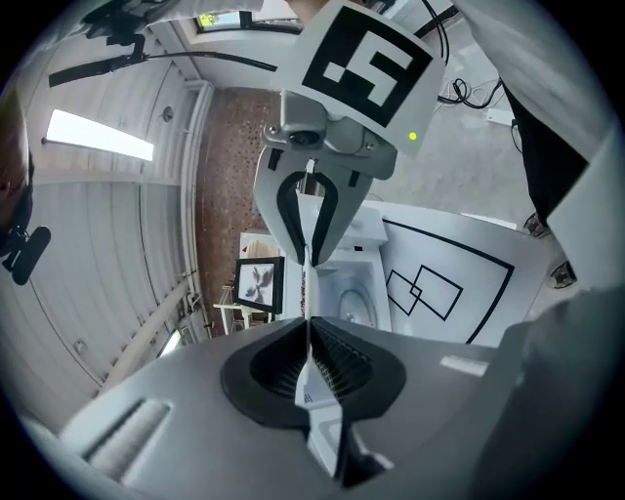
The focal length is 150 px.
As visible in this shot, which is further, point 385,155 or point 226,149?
point 226,149

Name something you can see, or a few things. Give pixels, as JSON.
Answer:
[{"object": "plate", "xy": [308, 284]}]

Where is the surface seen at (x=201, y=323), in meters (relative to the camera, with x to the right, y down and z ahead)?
(-2.385, 1.680, 2.631)

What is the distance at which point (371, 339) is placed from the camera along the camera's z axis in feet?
0.213

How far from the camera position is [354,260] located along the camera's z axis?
1.095ft

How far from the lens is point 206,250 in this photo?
2499 mm

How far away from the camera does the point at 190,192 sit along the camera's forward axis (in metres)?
1.952

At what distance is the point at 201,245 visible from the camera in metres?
2.453

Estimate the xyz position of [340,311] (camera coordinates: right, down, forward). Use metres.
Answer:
(0.097, 0.203, 0.448)

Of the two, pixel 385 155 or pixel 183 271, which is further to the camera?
pixel 183 271

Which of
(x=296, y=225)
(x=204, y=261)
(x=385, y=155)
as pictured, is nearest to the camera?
(x=385, y=155)

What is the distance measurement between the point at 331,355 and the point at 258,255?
0.351 m

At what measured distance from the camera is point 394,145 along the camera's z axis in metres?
0.069

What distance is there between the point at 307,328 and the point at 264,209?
102mm

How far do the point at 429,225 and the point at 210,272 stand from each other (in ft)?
10.851

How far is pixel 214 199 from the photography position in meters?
2.303

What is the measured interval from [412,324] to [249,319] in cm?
287.8

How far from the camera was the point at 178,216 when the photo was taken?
2124 millimetres
